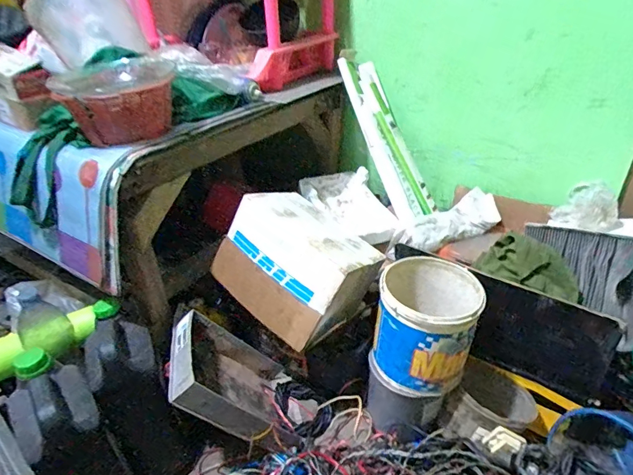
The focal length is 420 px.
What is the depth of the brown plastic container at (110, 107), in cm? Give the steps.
Endpoints: (51, 97), (174, 72)
Physical size ≈ 22.8 cm
Apparent size = √((174 − 51)² + (97 − 72)²) = 126 px
Distance = focal length × physical size / apparent size = 420 × 22.8 / 126 = 76.0 cm
